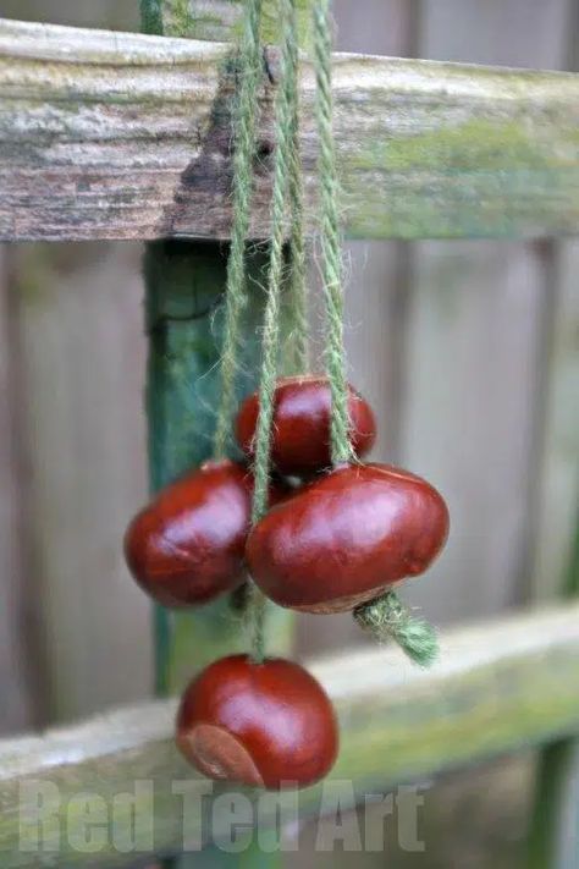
<question>Find the distance between the horse chestnut @ (346, 538) and the camera. No need to be exact.</question>
<answer>9 in</answer>
<question>Find the distance between the cluster of conker and the camera. No need to be exact.</question>
<answer>9 in</answer>
<question>Find the distance between the spot at (320, 559) and the camera. No need to be exact.</question>
<answer>9 in</answer>
<question>Find the distance between the spot at (453, 98) and the camera. No need to be exact.</question>
<answer>11 in</answer>
<question>Find the distance between the spot at (106, 73) and the camera. No need to be exact.</question>
<answer>10 in</answer>
